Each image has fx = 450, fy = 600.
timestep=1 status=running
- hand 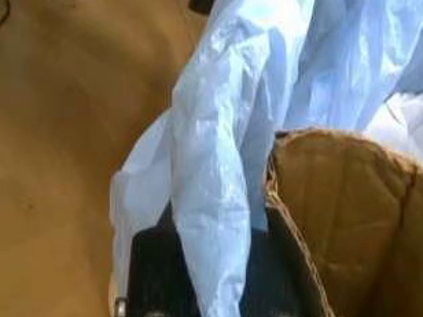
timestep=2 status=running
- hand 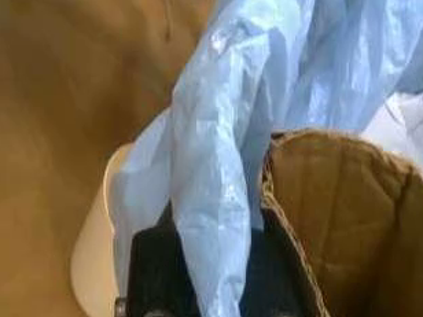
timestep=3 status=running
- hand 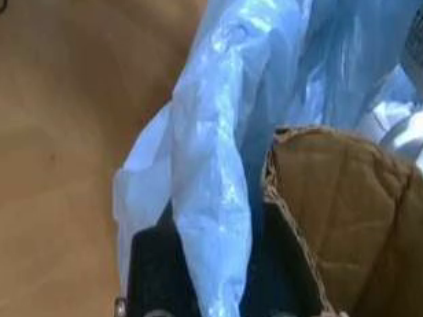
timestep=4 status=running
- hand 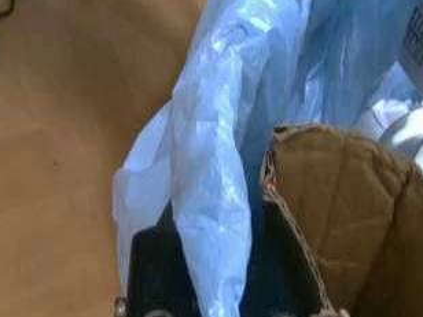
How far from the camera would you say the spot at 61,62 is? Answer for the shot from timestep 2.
1.19 meters
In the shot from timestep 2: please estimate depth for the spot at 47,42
1.19 meters
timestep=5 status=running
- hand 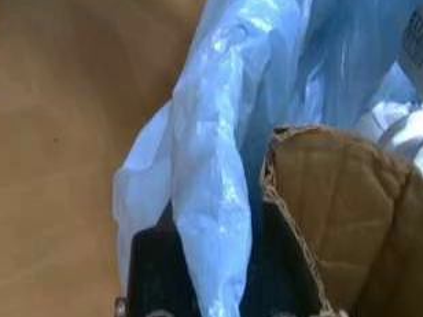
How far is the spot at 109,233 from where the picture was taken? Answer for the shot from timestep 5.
0.97 meters
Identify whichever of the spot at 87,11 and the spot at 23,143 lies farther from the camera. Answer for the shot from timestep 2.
The spot at 87,11
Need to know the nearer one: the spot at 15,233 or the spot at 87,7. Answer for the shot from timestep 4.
The spot at 15,233
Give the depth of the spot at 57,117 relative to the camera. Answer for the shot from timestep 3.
1.05 meters
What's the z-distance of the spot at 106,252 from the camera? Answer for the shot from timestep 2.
0.79 meters
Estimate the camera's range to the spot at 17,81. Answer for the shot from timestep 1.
1.11 meters
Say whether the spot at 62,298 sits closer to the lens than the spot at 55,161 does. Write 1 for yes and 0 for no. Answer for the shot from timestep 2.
1
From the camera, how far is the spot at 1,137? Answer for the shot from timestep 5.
0.91 meters
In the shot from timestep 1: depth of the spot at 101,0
1.43 meters
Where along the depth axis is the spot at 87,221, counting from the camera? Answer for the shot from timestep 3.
0.98 meters
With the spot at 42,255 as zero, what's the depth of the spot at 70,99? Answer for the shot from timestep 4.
0.20 meters
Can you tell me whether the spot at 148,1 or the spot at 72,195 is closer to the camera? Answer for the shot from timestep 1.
The spot at 72,195
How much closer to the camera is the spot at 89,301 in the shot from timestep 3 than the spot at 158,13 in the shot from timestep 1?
0.65 meters
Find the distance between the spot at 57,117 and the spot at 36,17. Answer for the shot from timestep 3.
0.23 meters
